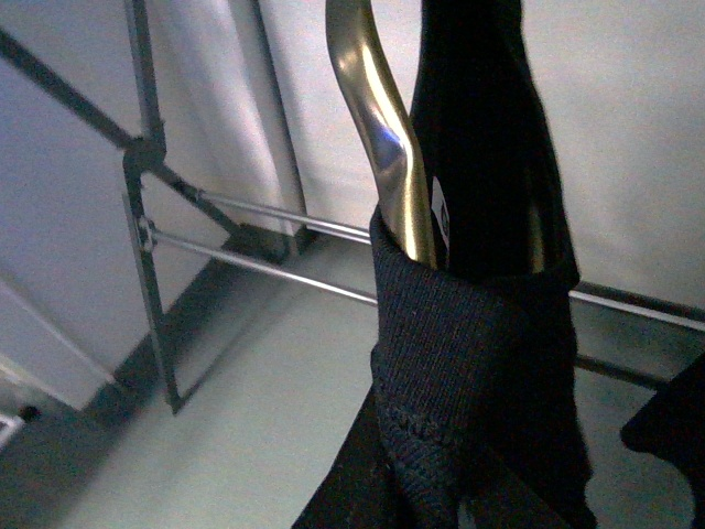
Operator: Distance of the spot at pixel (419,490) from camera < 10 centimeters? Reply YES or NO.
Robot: YES
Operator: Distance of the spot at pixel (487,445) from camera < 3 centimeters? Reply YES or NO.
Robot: NO
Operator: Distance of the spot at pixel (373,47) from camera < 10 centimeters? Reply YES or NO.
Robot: YES
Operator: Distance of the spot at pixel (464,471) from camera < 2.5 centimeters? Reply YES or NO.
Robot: NO
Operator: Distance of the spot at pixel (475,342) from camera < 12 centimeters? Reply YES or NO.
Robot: YES
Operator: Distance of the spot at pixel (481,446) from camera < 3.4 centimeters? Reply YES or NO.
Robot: NO
